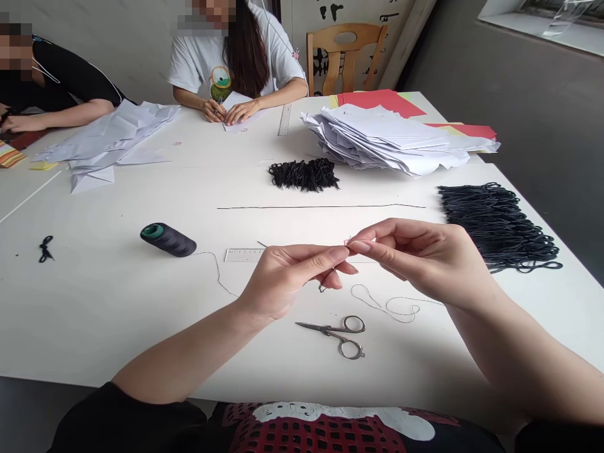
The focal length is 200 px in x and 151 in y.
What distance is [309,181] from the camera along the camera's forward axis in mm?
477

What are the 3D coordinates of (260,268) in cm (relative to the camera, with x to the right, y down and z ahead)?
(-4.1, 5.4, 18.9)

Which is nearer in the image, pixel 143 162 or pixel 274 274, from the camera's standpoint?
pixel 274 274

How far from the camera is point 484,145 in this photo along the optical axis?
1.858 ft

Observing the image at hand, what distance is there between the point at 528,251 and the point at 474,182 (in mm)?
231

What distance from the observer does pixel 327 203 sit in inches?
18.11

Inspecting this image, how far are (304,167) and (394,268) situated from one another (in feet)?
1.403

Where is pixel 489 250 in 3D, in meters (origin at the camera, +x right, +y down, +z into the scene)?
(0.329, 0.056, 0.391)

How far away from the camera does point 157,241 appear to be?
304 millimetres

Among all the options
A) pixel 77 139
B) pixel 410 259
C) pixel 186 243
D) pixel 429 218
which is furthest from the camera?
pixel 77 139

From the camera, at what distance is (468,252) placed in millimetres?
160

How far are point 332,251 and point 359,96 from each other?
3.213ft

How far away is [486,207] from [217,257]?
552 mm

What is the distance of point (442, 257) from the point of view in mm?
160

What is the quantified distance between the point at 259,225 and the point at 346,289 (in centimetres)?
23.3

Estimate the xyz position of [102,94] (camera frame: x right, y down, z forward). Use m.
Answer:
(-0.931, -0.818, 0.834)

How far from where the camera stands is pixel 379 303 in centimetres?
33.2

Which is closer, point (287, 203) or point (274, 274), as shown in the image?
point (274, 274)

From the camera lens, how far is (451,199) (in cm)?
46.0

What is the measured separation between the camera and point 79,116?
673mm

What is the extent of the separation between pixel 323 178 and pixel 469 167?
364 mm

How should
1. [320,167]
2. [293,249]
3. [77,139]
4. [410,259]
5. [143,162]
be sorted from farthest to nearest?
[77,139] > [143,162] > [320,167] > [293,249] > [410,259]

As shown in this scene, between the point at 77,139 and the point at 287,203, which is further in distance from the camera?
the point at 77,139
